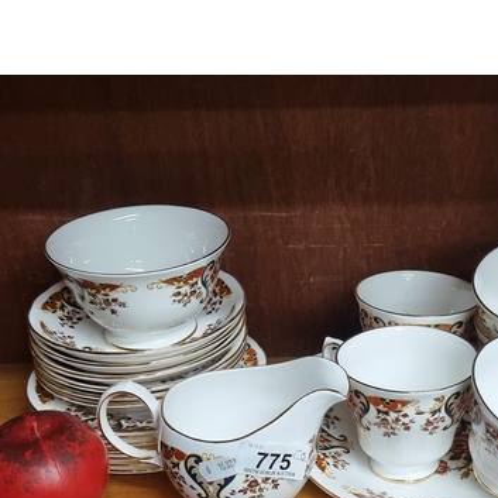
Question: I'd like the distance from the camera to the spot at <44, 315>.
Answer: I'd say 82.5 cm.

Question: Which is more close to camera, the spot at <158, 405> or the spot at <16, 322>?
Answer: The spot at <158, 405> is closest.

Question: From this vantage point, how far off is the stack of saucer at <109, 364>?
Answer: Looks like 79.3 cm.

Question: What is the distance between the camera and the white ceramic bowl at <141, 270>?
Answer: It's about 80.8 cm away.

Question: Would you say the spot at <195, 90> lies more than 200 cm from where the camera is?
Answer: No

